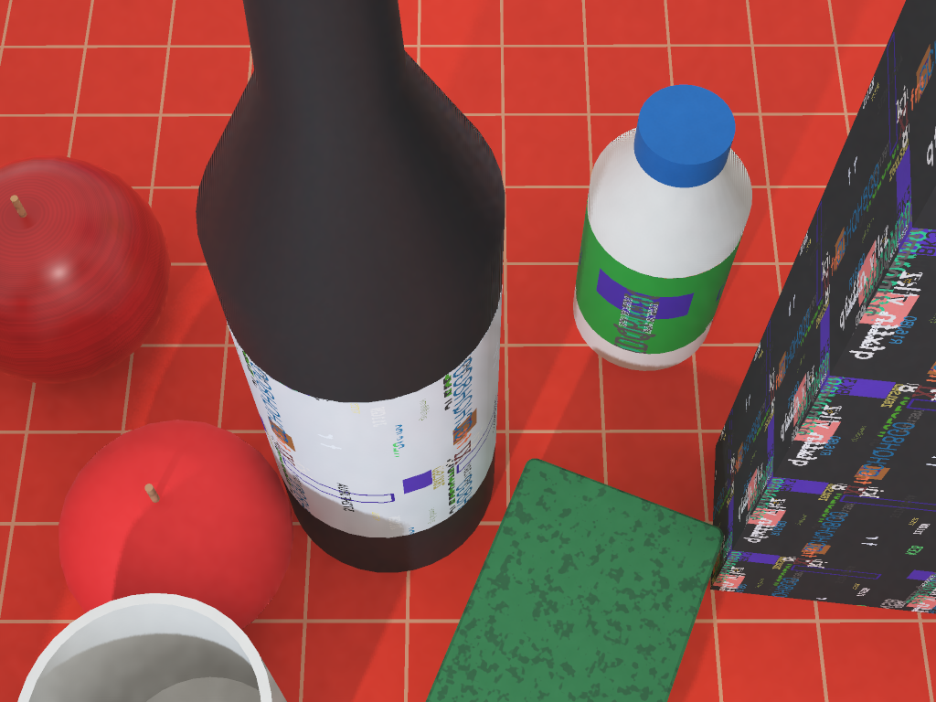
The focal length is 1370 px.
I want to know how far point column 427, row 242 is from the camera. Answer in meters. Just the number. 0.310
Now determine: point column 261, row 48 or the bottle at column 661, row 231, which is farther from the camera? bottle at column 661, row 231
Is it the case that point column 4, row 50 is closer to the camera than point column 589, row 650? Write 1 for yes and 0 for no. 0
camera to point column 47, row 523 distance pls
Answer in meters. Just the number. 0.495
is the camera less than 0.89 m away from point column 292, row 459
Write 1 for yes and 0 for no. 1
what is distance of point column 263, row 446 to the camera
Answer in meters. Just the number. 0.508
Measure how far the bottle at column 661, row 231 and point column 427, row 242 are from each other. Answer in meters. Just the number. 0.149
